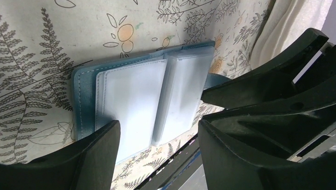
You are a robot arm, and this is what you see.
**I need to know which is nearer the camera, the surface at x=154, y=46 or the surface at x=234, y=76. Answer in JSON.**
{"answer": "surface at x=154, y=46"}

**How far off is the card holder located at x=136, y=94 from whoever took this picture? Measure in cm. Answer in JSON.**
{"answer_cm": 15.0}

**Estimate how far from the lens the surface at x=126, y=54 is. Measure in cm. Answer in JSON.**
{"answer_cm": 13.7}

